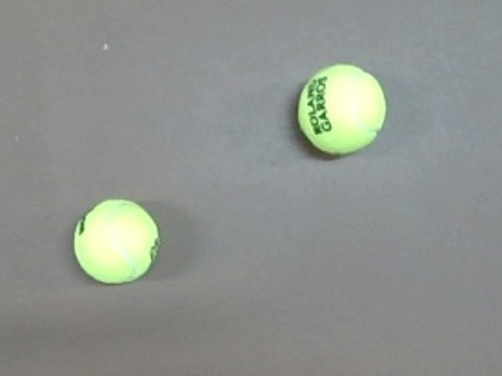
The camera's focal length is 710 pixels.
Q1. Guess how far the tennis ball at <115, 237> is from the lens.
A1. Close to 547 mm.

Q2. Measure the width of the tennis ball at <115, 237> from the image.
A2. About 64 mm across.

